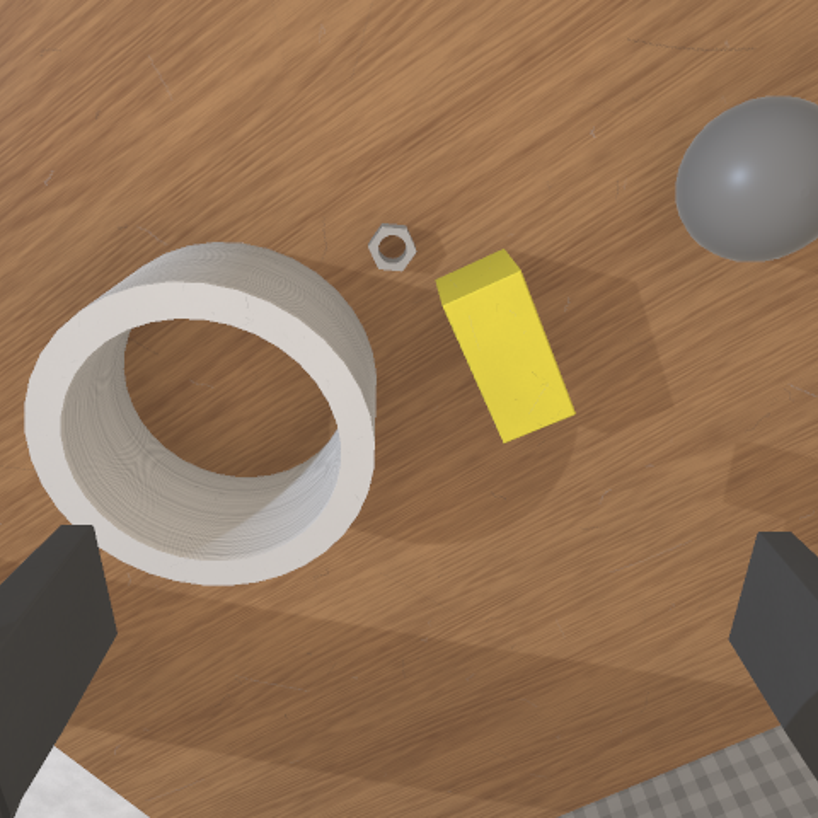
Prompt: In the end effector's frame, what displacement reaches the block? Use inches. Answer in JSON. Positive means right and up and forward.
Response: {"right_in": 1.0, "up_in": 0.5, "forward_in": 3.6}

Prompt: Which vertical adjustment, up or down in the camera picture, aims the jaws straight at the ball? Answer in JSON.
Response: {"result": "up"}

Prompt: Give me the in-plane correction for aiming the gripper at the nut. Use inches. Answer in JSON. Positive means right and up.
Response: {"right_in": -0.2, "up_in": 1.3}

